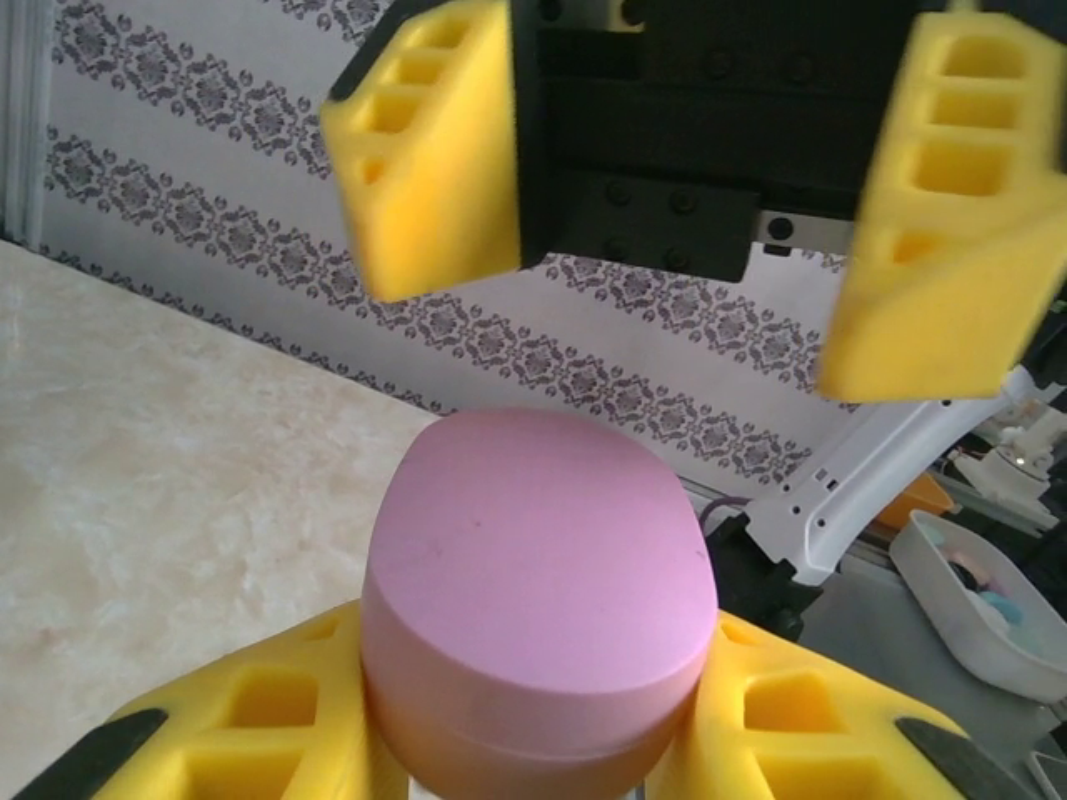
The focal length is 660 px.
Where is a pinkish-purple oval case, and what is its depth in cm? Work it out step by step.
Location: (539, 590)
Opposite edges: (362, 604), (716, 604)
Span in the image = 716 - 362 = 354 px
Physical span ≈ 3.7 cm
Depth = focal length * physical span / span in the image = 660 * 3.7 / 354 = 6.9 cm
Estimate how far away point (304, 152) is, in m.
0.673
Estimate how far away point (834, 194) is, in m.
0.147
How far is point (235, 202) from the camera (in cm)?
70.2
